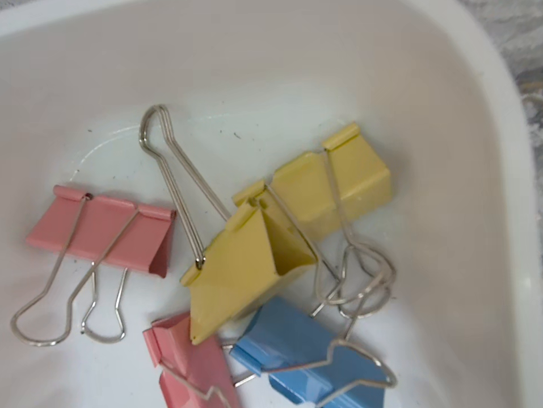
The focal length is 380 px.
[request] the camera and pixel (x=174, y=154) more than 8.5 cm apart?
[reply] yes
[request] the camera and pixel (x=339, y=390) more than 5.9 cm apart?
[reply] yes
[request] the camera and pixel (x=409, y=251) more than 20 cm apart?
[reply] no
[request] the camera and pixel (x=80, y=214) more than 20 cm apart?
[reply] no
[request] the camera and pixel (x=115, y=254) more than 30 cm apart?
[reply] no
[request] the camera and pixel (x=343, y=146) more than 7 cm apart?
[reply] yes
